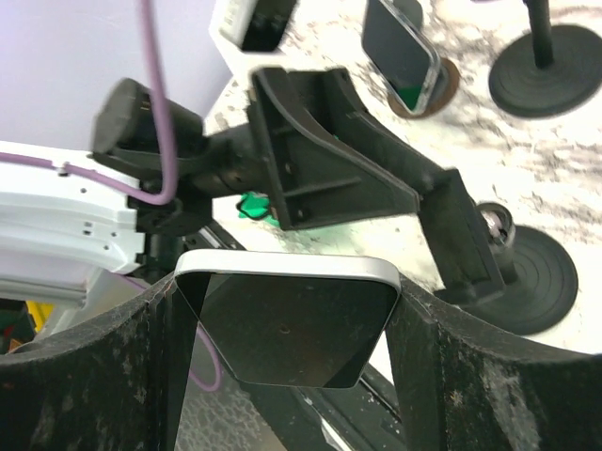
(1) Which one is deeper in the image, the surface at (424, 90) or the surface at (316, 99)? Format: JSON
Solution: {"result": "surface at (424, 90)"}
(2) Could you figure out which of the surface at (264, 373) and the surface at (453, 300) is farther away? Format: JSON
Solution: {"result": "surface at (453, 300)"}
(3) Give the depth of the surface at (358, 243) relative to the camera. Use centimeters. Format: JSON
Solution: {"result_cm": 47}
